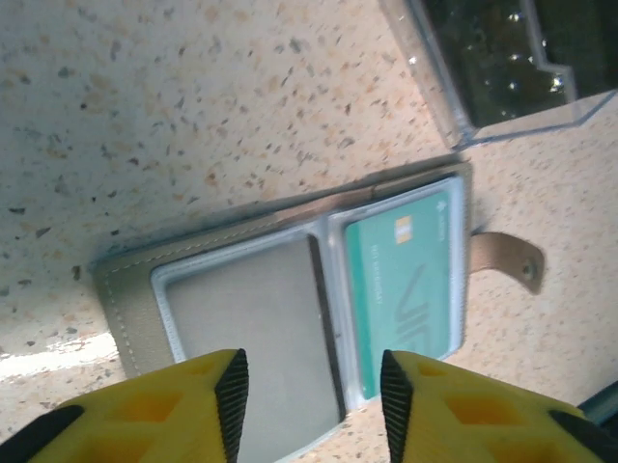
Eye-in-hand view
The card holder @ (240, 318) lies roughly 5.1 centimetres from the fingertips.
